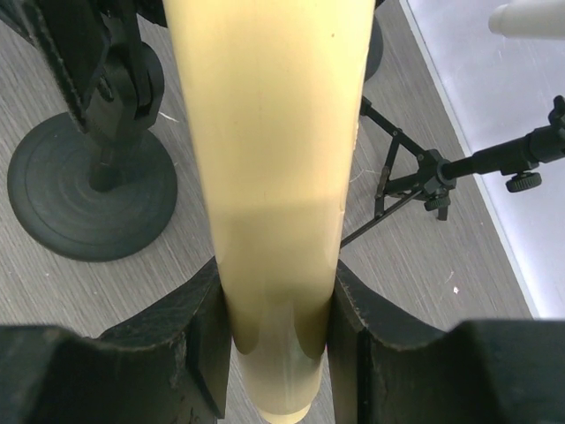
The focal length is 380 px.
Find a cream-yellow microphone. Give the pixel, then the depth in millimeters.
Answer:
(275,159), 67 millimeters

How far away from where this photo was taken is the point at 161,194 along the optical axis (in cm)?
28.7

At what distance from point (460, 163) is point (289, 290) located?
0.256 metres

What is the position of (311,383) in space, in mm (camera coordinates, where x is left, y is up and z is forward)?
(-10, -58, 128)

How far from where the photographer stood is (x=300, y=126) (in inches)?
2.53

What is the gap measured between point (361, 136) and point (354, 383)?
13.74 inches

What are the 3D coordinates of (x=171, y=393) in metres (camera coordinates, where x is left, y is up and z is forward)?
(0.018, -0.030, 0.062)

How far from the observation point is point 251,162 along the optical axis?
0.068m

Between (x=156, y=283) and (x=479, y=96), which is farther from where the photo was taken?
(x=479, y=96)

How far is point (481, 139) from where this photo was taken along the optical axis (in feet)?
1.582

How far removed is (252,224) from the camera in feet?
0.255

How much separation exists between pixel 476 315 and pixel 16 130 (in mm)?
476

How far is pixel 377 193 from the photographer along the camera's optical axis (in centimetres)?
37.8

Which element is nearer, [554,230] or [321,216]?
[321,216]

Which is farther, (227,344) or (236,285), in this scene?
(227,344)

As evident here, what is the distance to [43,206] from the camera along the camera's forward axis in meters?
0.249

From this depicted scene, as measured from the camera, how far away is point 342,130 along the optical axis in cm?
6.9

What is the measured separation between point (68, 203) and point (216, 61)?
0.781 feet
